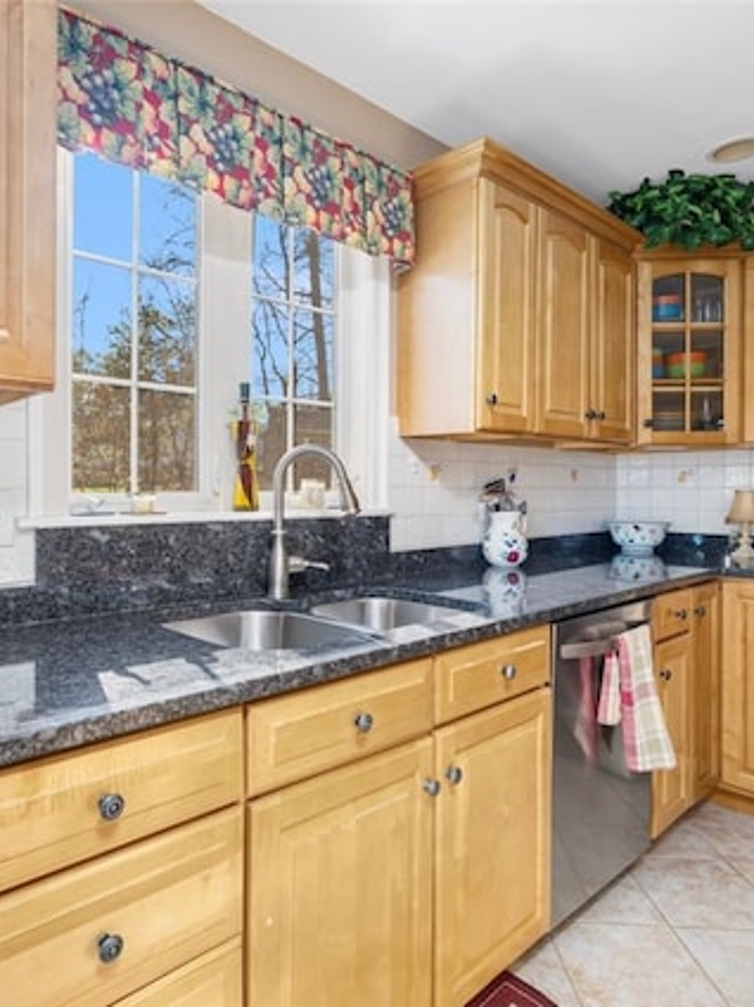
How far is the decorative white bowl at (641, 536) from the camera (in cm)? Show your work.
Opposite edges: (608, 530), (668, 532)
Physical span: about 26.8 cm
Span in the image = sqrt((668 - 608)^2 + (532 - 530)^2) = 60 px
Focal length: about 680 px
Distance from the camera = focal length * physical span / span in the image = 680 * 26.8 / 60 = 303.7 cm
